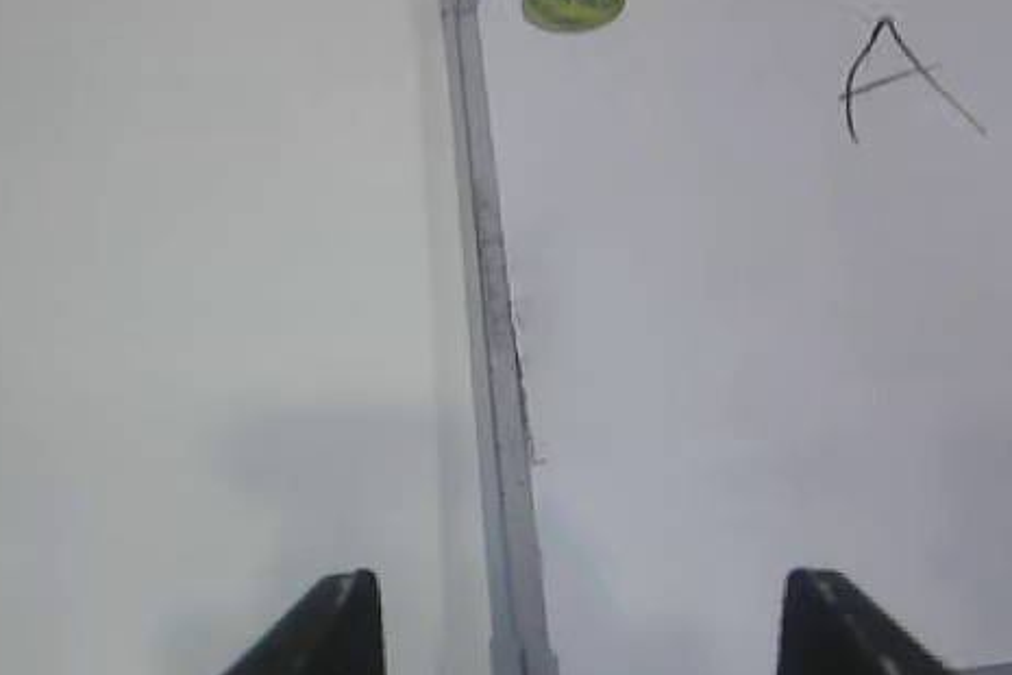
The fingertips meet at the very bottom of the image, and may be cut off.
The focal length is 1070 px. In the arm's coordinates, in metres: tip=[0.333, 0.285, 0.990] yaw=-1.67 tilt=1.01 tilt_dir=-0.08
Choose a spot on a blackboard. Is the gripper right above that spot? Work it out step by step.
Blackboard: at (488, 316)
Spot straight below the gripper: below the picture
Offset right in the picture: about -0.040 m
Offset up in the picture: about 0.229 m
Picture right, in the arm's axes = (cos(yaw), sin(yaw)) = (cos(-1.67), sin(-1.67)) = (-0.099, -0.995)
Picture up, in the arm's axes = (-sin(yaw), cos(yaw)) = (0.995, -0.099)
Move = offset right * picture right + offset up * picture up = -0.040 * (-0.099, -0.995) + 0.229 * (0.995, -0.099) = (0.232, 0.017) m
Target = tip + move = (0.333, 0.285) + (0.232, 0.017) = (0.565, 0.302) m
Length of the move = sqrt(0.232^2 + 0.017^2) = 0.233 m
Lined up (within 0.02 m)? 0.233 >= 0.02, so no
